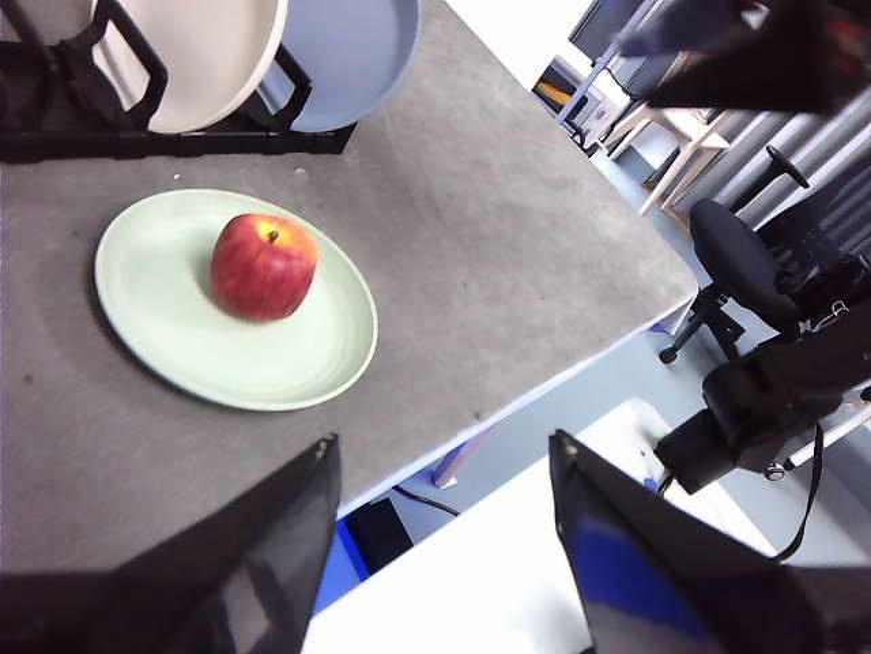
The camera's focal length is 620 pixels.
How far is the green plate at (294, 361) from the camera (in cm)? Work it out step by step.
True span ≈ 19.5 cm
Edges: (101, 242), (370, 358)
Span in the image = sqrt((370 - 101)^2 + (358 - 242)^2) = 293 px
Depth = focal length * true span / span in the image = 620 * 19.5 / 293 = 41.3 cm
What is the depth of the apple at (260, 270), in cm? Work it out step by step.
True span ≈ 7.4 cm
Edges: (249, 319), (274, 217)
Span in the image = sqrt((274 - 249)^2 + (319 - 217)^2) = 105 px
Depth = focal length * true span / span in the image = 620 * 7.4 / 105 = 43.7 cm
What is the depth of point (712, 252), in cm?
248.0
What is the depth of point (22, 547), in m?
0.300
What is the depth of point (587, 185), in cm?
98.0
